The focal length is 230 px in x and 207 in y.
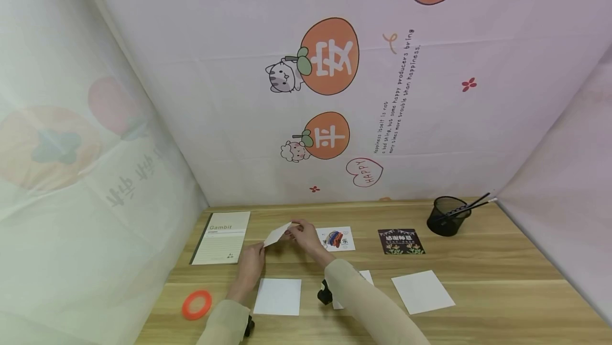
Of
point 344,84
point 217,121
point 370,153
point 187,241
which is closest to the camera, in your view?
point 344,84

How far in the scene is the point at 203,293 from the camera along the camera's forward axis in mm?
584

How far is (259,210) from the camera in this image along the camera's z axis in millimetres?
838

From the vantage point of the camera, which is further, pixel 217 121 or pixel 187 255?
pixel 187 255

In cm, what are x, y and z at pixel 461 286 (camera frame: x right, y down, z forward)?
(38.7, 30.3, 54.5)

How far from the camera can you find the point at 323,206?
835 mm

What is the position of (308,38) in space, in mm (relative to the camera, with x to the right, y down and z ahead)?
(18, -297, 454)

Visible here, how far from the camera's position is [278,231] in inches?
25.86

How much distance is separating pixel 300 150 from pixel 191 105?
307 mm

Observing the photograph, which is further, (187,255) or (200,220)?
(200,220)

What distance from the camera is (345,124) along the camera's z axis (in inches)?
23.38

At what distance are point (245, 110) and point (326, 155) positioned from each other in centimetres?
26.1

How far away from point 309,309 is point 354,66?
61.9cm

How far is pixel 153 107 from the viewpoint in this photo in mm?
575

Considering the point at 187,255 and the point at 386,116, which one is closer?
the point at 386,116

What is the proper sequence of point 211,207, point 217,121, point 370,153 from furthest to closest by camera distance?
point 211,207
point 370,153
point 217,121

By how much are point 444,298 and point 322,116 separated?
55.5 centimetres

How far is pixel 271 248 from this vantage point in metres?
0.690

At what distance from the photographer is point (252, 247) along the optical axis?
0.586 meters

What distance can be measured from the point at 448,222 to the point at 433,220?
3.9cm

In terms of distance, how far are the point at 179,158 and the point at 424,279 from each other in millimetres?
760

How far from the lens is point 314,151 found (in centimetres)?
65.1

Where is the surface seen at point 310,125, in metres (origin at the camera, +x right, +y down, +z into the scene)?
(0.026, -0.136, 0.596)
